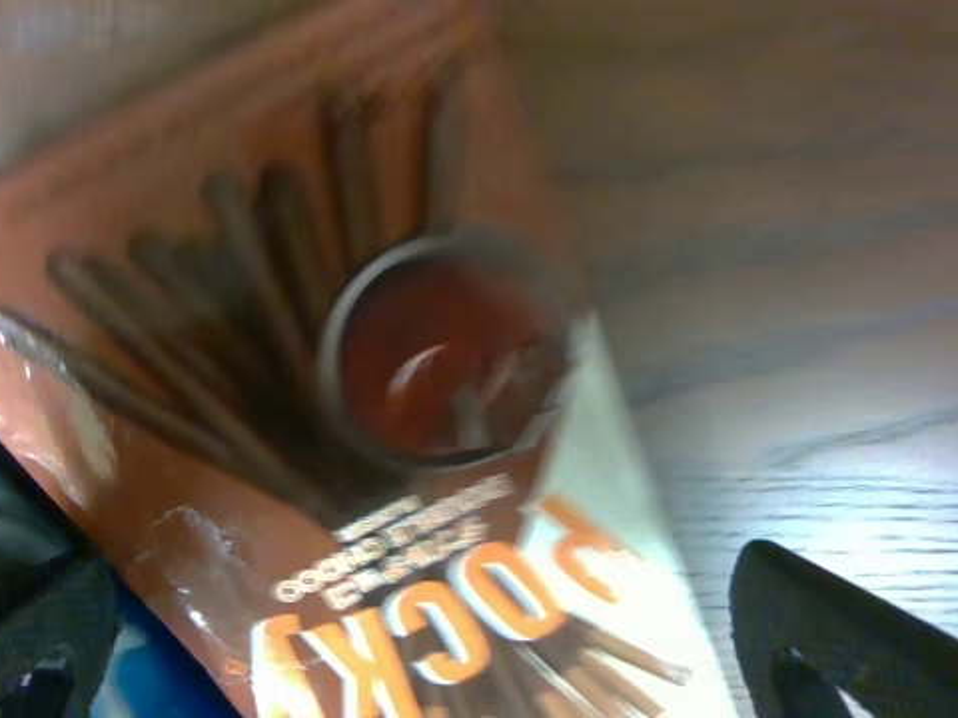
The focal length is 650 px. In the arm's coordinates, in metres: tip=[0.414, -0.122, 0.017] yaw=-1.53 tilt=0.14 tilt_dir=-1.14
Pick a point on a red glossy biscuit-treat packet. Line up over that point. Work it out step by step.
Red glossy biscuit-treat packet: at (246, 310)
Spot straight below the gripper: (409, 593)
Offset right in the picture ~ -0.019 m
Offset up in the picture ~ 0.044 m
Picture right, in the arm's axes = (cos(yaw), sin(yaw)) = (cos(-1.53), sin(-1.53)) = (0.041, -0.999)
Picture up, in the arm's axes = (-sin(yaw), cos(yaw)) = (0.999, 0.041)
Move = offset right * picture right + offset up * picture up = -0.019 * (0.041, -0.999) + 0.044 * (0.999, 0.041) = (0.043, 0.021) m
New position = tip + move = (0.414, -0.122) + (0.043, 0.021) = (0.457, -0.101) m
Distance to move = sqrt(0.043**2 + 0.021**2) = 0.048 m
Lined up before moving (within 0.02 m)? 0.048 >= 0.02, so no
